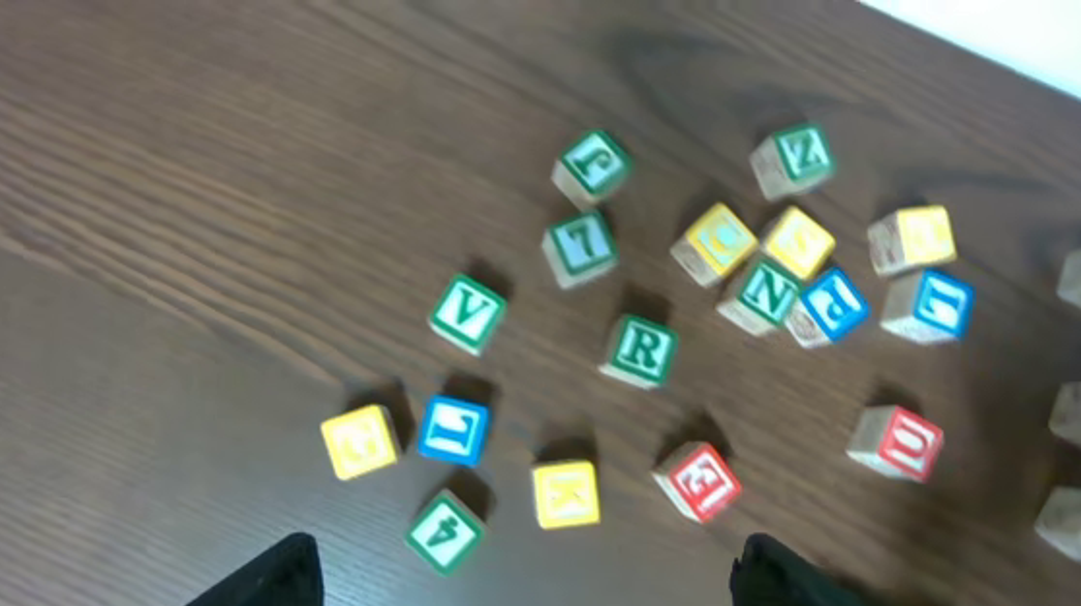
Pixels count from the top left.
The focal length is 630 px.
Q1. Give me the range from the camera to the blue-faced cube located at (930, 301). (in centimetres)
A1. roughly 34.5 cm

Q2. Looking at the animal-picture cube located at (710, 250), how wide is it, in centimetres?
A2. roughly 3.9 cm

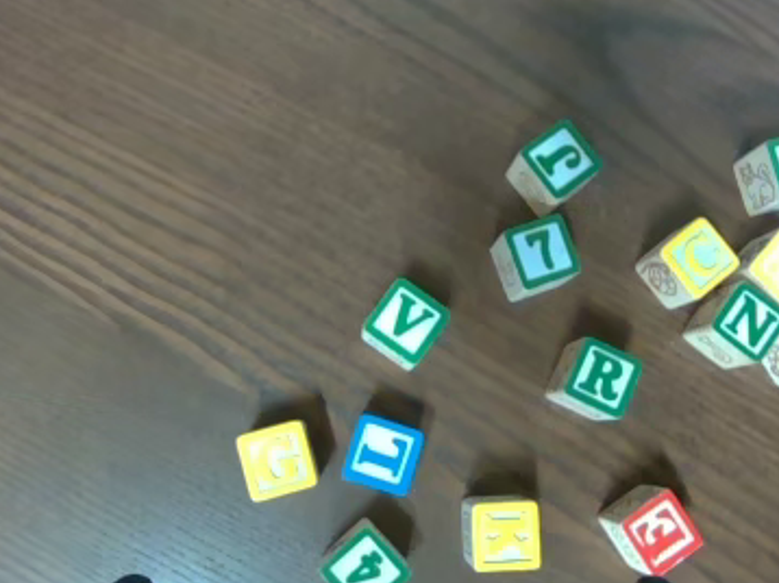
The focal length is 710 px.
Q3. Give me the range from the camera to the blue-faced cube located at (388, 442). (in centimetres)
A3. roughly 31.7 cm

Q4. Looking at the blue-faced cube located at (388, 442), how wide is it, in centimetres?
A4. roughly 3.1 cm

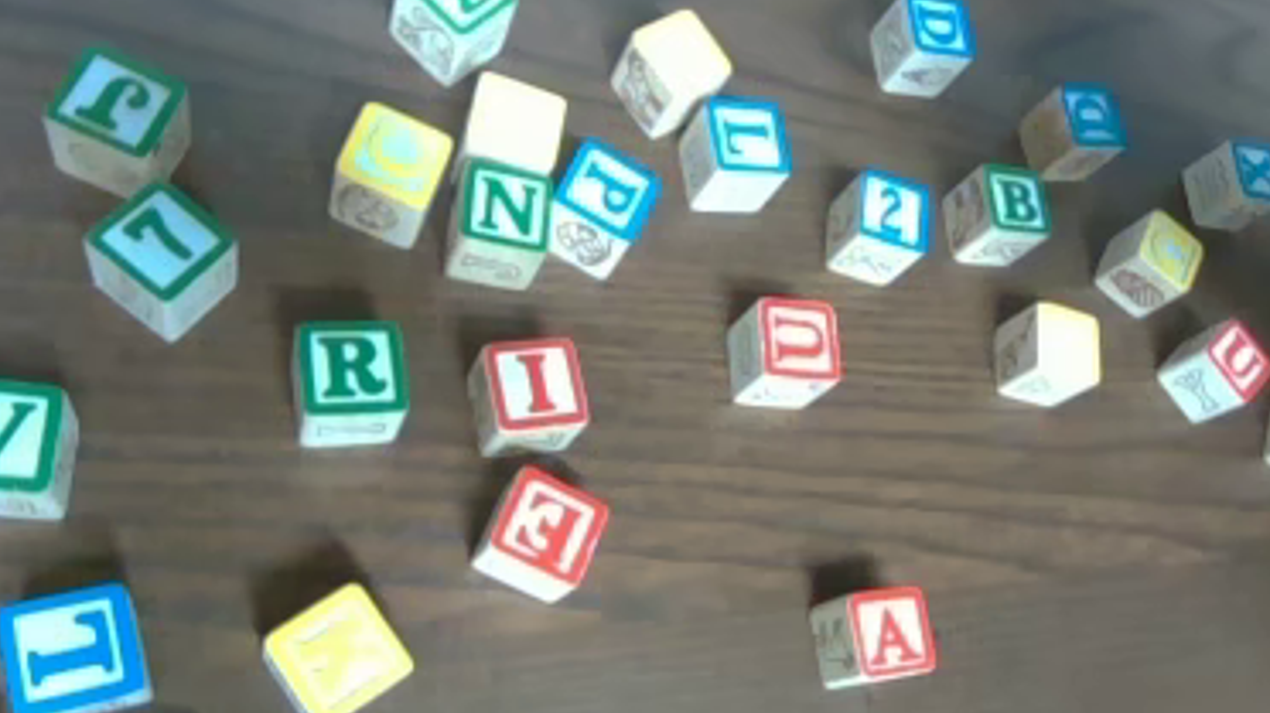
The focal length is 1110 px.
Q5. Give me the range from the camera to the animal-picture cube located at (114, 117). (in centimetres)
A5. roughly 32.4 cm

